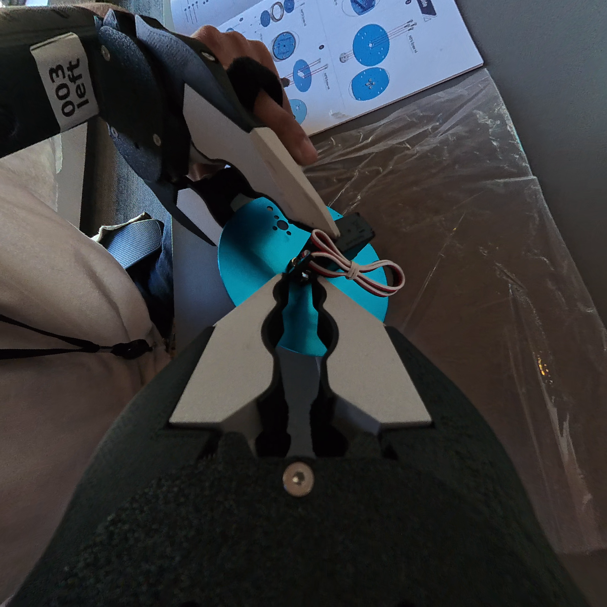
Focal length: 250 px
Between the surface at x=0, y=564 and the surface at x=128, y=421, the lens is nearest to the surface at x=128, y=421.
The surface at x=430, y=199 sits 196 millimeters from the camera.
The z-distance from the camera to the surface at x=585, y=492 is 137 millimeters.
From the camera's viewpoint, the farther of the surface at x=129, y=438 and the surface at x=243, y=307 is the surface at x=243, y=307.
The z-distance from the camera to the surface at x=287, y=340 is 140 millimeters.
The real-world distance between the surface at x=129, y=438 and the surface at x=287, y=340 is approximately 87 millimeters.
